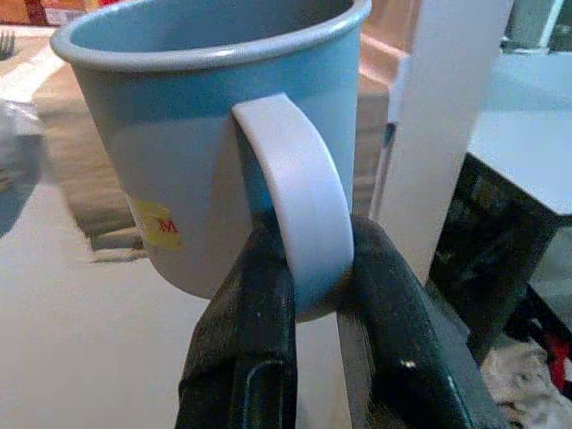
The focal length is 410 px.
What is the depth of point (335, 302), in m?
0.080
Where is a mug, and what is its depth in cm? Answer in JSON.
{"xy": [219, 88], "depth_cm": 8.4}
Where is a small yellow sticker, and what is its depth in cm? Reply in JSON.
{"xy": [152, 217], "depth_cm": 11.7}
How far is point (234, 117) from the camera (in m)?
0.089
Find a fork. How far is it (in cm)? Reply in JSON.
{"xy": [2, 46], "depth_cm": 46.8}
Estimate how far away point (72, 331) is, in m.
0.514
